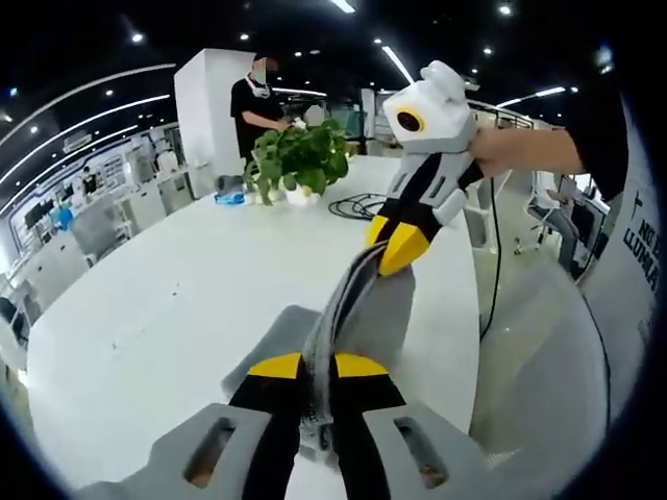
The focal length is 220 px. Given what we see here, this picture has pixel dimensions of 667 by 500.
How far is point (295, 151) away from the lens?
0.619 m

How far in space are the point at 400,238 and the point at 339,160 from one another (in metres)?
0.547

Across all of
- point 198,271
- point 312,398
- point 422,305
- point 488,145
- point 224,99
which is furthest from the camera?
point 224,99

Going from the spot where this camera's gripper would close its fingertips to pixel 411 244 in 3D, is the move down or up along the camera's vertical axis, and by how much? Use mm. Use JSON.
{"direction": "up", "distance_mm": 58}

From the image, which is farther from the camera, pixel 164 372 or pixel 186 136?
pixel 186 136

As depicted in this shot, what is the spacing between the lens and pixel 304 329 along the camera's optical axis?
317 millimetres

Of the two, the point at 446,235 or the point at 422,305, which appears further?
the point at 446,235

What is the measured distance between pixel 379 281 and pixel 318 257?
1.071 feet

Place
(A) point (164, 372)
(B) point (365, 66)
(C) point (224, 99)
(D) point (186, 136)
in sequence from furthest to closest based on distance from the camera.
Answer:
1. (B) point (365, 66)
2. (D) point (186, 136)
3. (C) point (224, 99)
4. (A) point (164, 372)

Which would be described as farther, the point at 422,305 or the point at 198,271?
the point at 198,271

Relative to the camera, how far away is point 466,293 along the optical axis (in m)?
0.376

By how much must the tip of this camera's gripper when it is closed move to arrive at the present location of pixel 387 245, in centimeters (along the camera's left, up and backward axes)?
(-5.3, 5.8, -5.9)

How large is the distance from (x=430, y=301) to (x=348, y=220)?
36.8cm

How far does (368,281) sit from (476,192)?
1542 millimetres

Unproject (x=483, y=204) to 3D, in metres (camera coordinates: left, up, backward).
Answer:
(-0.892, 0.283, -1.015)

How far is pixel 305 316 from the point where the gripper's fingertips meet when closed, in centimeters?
22.3

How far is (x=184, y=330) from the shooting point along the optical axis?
32.5 cm

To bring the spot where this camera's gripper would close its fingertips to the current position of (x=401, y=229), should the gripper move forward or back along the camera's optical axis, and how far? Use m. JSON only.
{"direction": "forward", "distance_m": 0.052}

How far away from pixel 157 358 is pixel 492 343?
561 millimetres

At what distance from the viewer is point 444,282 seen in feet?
1.335

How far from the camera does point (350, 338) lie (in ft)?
0.504

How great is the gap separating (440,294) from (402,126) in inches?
12.69

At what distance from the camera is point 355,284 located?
15.5 cm

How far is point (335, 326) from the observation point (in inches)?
5.10

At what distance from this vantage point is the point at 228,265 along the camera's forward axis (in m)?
0.493

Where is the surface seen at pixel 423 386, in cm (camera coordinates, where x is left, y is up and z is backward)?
(-13.0, -17.9, -23.8)

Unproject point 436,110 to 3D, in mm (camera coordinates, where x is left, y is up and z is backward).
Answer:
(-93, 122, -142)
